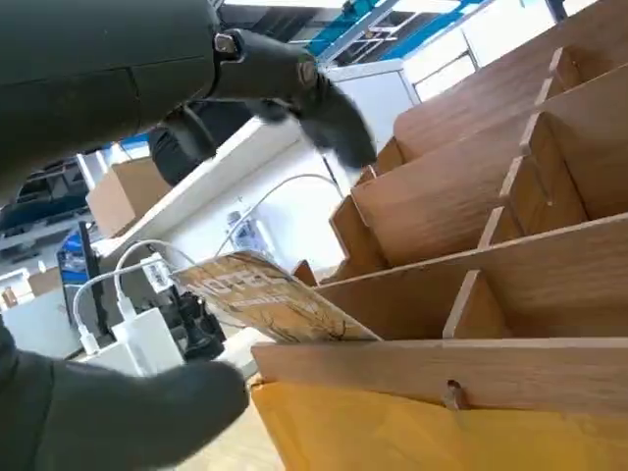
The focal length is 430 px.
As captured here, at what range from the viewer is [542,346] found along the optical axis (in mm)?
93

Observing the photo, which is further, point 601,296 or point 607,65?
point 607,65

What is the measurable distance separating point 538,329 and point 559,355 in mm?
35

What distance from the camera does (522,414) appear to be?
10.2cm

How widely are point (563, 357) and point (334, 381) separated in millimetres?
75

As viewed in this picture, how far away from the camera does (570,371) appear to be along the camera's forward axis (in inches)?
3.60

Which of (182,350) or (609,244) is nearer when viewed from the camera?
(609,244)

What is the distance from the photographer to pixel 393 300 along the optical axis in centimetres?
14.9

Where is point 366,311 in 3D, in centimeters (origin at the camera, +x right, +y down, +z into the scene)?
(1.9, 2.8, 15.9)

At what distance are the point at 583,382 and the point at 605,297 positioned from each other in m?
0.028

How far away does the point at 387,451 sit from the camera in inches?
5.54

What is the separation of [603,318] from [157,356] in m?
0.298

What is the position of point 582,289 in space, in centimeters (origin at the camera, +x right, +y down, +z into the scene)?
(6.6, 1.4, 11.1)

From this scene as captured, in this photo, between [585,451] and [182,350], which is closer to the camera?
[585,451]

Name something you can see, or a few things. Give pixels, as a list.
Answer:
- card (271, 300)

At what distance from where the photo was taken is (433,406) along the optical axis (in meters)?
0.119

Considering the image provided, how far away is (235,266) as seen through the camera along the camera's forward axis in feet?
0.384

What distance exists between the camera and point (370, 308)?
157mm
